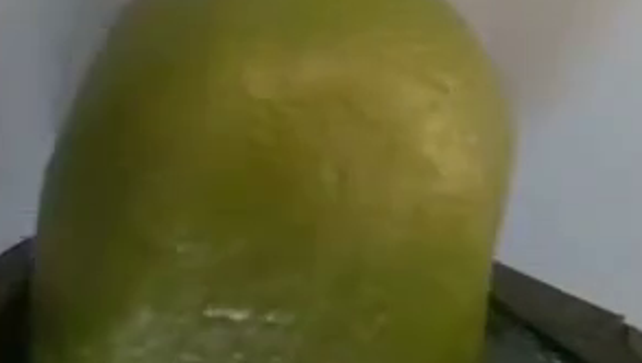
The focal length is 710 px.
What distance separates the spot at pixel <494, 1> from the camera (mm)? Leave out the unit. 106
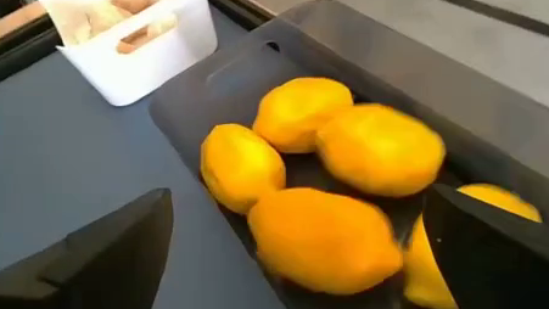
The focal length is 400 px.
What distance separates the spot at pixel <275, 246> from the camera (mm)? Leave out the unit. 205
